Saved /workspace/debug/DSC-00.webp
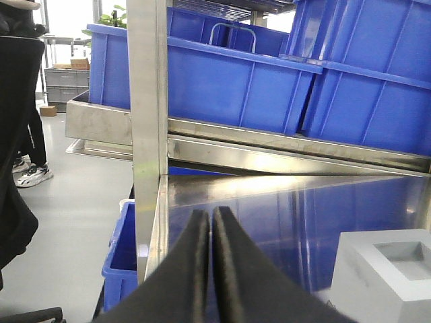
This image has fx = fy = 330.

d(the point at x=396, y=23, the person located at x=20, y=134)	34.4 inches
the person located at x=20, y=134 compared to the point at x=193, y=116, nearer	the point at x=193, y=116
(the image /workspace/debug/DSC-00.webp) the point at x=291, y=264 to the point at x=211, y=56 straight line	16.7 inches
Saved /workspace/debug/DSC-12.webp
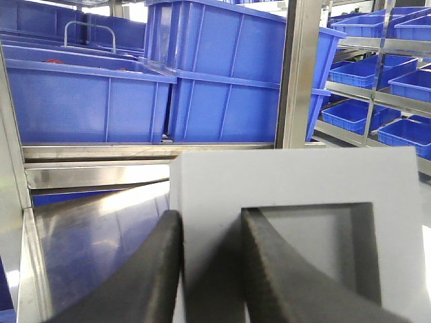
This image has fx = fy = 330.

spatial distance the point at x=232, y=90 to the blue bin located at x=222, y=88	1.1 inches
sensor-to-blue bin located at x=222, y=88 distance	31.6 inches
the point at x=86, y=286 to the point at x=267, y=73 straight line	25.0 inches
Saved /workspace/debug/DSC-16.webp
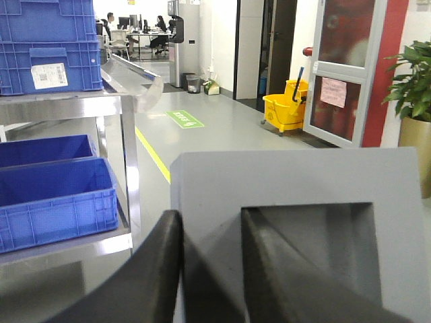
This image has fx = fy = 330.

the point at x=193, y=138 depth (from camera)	132.8 inches
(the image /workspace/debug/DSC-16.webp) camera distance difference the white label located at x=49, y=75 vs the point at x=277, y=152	37.7 inches
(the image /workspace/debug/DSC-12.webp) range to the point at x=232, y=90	32.2 inches
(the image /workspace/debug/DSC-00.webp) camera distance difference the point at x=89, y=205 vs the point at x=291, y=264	67.9 inches
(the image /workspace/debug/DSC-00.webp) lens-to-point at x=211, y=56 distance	25.8 inches
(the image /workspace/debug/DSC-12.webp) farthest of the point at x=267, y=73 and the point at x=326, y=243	the point at x=267, y=73
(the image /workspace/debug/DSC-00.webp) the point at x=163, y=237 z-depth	17.3 inches
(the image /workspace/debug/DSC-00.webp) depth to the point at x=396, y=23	26.6 inches
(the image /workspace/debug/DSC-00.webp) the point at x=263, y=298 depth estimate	2.6 inches
